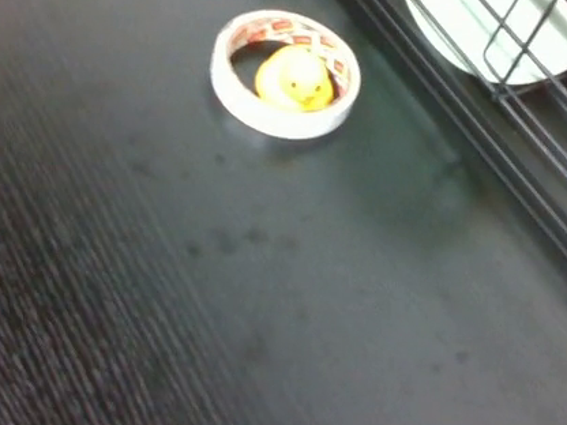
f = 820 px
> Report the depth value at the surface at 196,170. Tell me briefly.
Measured from the camera, the surface at 196,170 is 48.2 cm away.
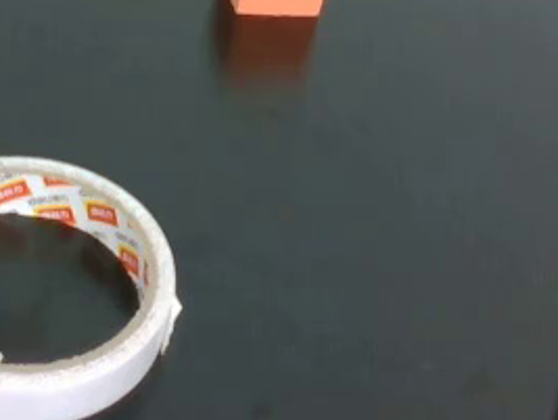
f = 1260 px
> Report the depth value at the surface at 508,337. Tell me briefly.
Measured from the camera, the surface at 508,337 is 46.2 cm away.
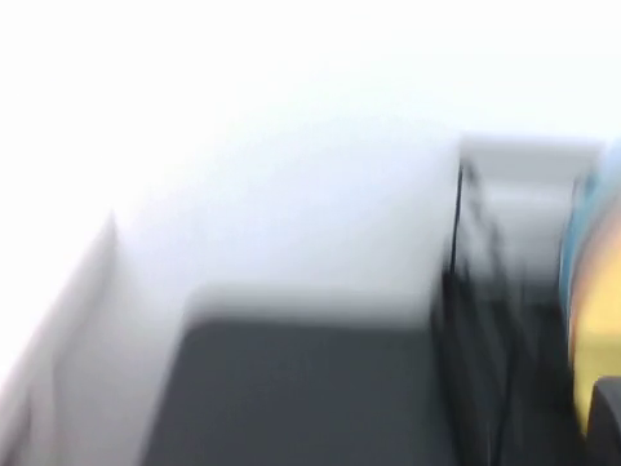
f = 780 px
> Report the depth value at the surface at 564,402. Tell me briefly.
Measured from the camera, the surface at 564,402 is 57.9 cm away.
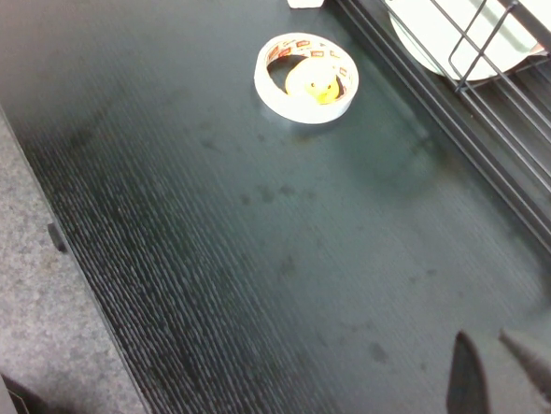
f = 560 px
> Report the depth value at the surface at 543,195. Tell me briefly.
Measured from the camera, the surface at 543,195 is 51.7 cm away.
